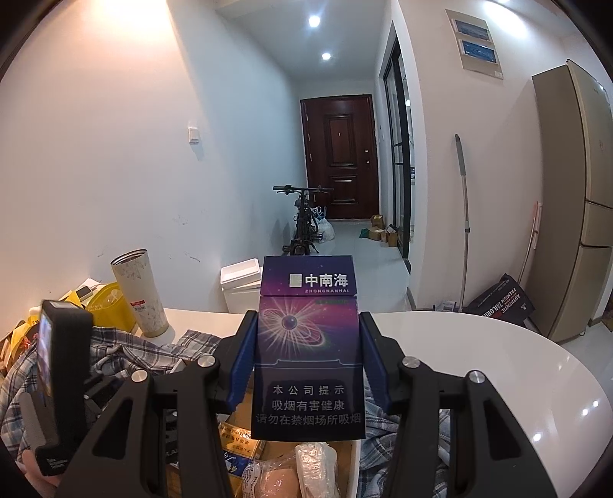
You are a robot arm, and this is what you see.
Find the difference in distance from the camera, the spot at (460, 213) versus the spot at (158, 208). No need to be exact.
24 cm.
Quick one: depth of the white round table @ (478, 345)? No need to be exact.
29 cm.
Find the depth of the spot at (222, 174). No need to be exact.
141 cm.
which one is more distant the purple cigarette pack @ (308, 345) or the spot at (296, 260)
The spot at (296, 260).
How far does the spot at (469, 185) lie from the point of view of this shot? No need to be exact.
107 cm.
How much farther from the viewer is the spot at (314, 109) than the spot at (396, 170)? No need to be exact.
86 cm.
